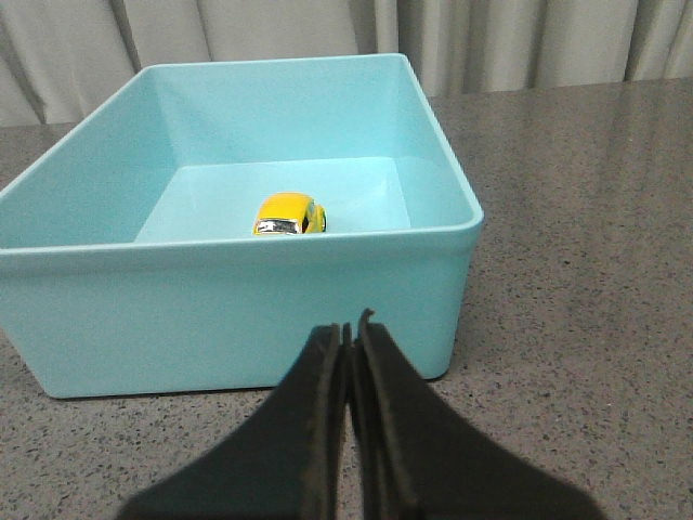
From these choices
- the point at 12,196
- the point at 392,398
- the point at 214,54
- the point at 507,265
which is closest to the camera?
the point at 392,398

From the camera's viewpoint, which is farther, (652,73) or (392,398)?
(652,73)

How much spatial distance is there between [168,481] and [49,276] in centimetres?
20.0

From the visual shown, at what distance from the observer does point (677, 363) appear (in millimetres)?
287

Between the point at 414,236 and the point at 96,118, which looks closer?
the point at 414,236

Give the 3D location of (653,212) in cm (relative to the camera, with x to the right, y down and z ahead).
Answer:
(23.9, -1.8, 41.9)

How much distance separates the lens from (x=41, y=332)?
9.85 inches

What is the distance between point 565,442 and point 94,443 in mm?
226

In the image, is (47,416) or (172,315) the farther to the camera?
(47,416)

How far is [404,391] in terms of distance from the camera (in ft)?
0.28

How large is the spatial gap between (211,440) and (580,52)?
664 millimetres

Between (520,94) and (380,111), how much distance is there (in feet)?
0.87

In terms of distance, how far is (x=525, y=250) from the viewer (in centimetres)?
38.3

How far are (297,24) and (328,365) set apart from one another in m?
0.61

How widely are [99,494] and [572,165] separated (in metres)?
0.45

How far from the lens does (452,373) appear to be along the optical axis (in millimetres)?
289

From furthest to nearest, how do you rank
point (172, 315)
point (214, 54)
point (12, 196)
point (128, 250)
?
point (214, 54) → point (12, 196) → point (172, 315) → point (128, 250)

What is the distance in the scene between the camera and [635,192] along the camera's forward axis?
0.45m

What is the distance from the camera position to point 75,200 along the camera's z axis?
33.3 centimetres

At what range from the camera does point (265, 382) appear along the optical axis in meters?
0.28

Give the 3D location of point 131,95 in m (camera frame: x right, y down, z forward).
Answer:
(-0.175, -0.114, 0.434)

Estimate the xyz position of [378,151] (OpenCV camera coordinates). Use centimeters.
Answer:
(3.1, -8.4, 52.6)

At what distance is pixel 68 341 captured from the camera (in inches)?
10.04
